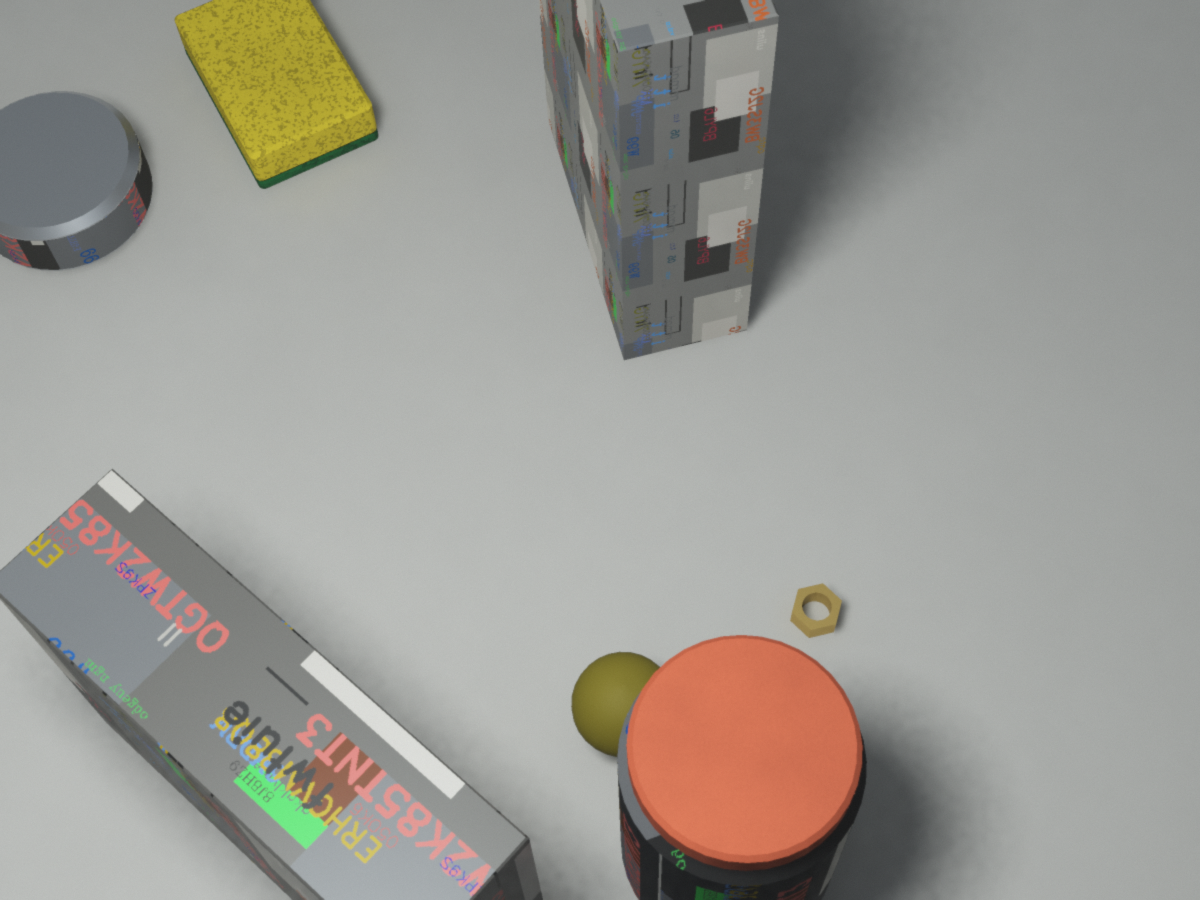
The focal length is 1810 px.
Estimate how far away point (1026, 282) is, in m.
0.852
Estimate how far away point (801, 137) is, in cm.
89.1
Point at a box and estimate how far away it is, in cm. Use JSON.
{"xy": [664, 154], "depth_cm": 70.0}
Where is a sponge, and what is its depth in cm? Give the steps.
Position in the image: (277, 84)
Edge pixels: (217, 110), (336, 44)
Size in the image = √((336 - 217)² + (110 - 44)²) = 136 px
Real size ≈ 6.7 cm
Distance = focal length · real size / size in the image = 1810 · 6.7 / 136 = 89.2 cm
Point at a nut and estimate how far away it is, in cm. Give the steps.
Position in the image: (815, 596)
Edge pixels: (809, 637), (822, 583)
Size in the image = √((822 - 809)² + (637 - 583)²) = 56 px
Real size ≈ 2.4 cm
Distance = focal length · real size / size in the image = 1810 · 2.4 / 56 = 77.6 cm
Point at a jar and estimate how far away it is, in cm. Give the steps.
Position in the image: (738, 775)
Edge pixels: (617, 767), (866, 767)
Size in the image = 866 - 617 = 249 px
Real size ≈ 8.6 cm
Distance = focal length · real size / size in the image = 1810 · 8.6 / 249 = 62.5 cm
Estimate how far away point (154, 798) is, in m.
0.751
